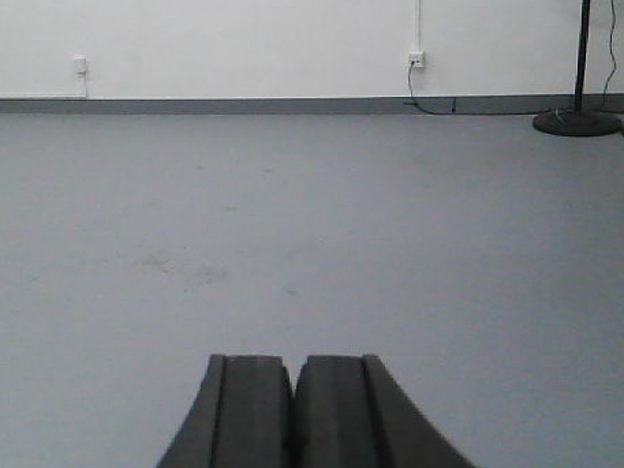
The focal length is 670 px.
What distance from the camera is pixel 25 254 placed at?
2346 millimetres

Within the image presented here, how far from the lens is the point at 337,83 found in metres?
3.719

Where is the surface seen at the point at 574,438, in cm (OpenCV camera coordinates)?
(52.0, 40.7, 137.6)

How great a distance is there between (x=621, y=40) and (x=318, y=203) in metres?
1.779

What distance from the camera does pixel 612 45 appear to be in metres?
3.273

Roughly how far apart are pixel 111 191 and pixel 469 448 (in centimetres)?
201.2

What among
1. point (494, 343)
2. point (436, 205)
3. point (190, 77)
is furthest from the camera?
point (190, 77)

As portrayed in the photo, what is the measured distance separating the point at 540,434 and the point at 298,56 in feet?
9.036

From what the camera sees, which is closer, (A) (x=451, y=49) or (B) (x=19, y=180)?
(B) (x=19, y=180)

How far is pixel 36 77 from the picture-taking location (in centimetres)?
418.3

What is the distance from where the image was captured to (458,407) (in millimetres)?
1478

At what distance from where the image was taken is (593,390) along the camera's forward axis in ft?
4.932

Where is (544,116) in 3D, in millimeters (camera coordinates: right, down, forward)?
(1133, -578, 3350)

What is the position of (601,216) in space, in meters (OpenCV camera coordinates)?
(0.967, -0.061, 2.305)

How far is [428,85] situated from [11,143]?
2.291 metres

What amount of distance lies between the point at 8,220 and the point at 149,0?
67.68 inches

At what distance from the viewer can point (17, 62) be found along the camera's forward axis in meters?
4.168

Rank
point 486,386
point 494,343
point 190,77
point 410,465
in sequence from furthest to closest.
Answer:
point 190,77 > point 494,343 > point 486,386 > point 410,465

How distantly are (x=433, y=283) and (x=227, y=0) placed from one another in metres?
2.363

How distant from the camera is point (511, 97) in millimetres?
3507

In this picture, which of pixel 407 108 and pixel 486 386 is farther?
pixel 407 108

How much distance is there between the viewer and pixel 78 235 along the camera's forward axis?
246.2 cm

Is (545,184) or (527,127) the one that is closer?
(545,184)
